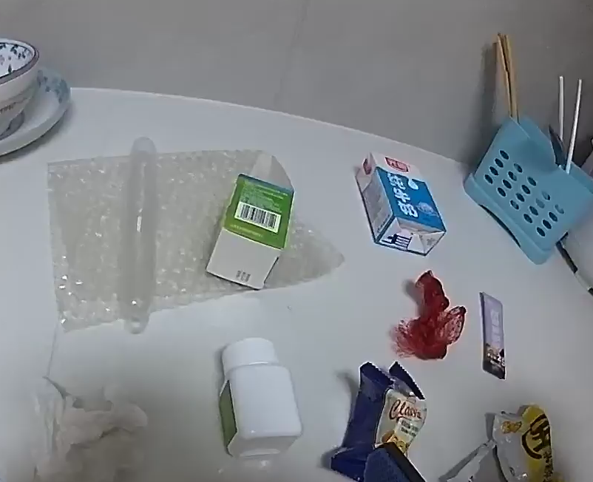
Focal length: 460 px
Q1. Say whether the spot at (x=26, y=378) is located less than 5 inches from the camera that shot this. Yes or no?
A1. No.

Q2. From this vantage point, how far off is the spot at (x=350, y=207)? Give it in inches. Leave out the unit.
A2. 19.3

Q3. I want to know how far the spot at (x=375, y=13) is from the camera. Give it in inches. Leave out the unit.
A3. 19.8

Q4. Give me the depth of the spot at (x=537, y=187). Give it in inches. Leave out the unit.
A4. 21.3

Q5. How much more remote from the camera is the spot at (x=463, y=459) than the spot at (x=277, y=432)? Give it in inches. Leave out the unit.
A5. 3.1

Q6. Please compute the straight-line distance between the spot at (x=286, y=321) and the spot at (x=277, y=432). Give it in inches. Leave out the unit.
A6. 4.6

